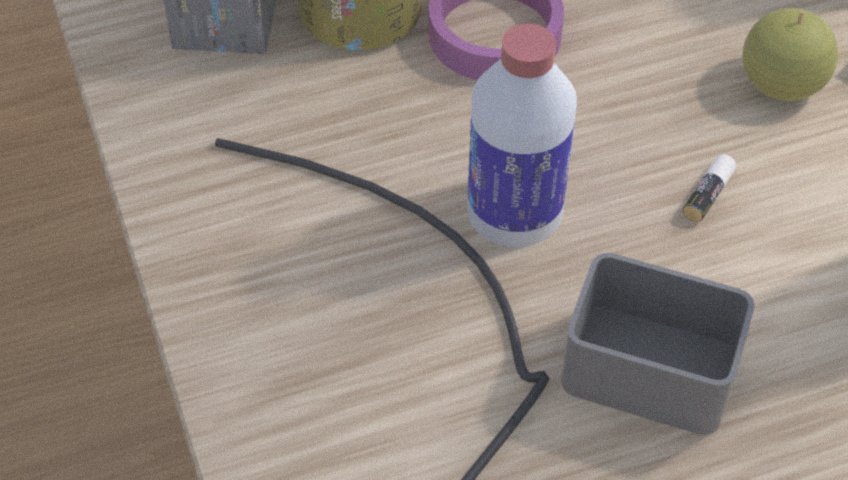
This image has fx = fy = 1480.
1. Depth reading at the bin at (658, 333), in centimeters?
87.7 centimetres
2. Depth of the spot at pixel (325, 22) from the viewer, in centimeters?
100.4 centimetres
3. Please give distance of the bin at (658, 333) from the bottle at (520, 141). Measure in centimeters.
14.3 centimetres
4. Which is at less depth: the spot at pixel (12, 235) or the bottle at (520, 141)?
The bottle at (520, 141)
